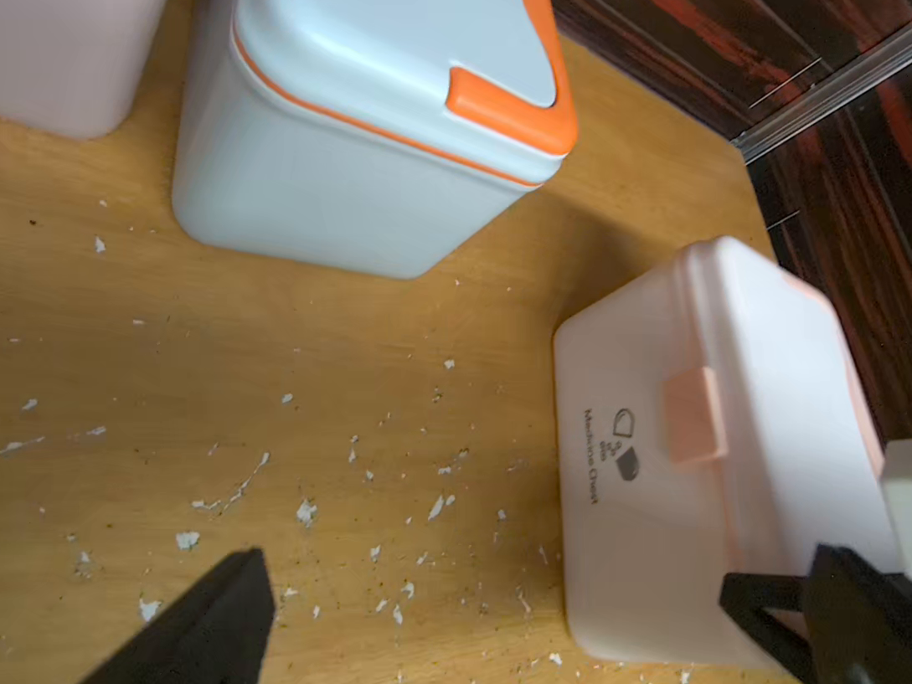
What's the planar correction from the current tool axis to the lid at (394, 11)? Round it. Left by 0.05 m; up by 0.07 m
Quick one: depth of the lid at (394, 11)? Round it. 0.22 m
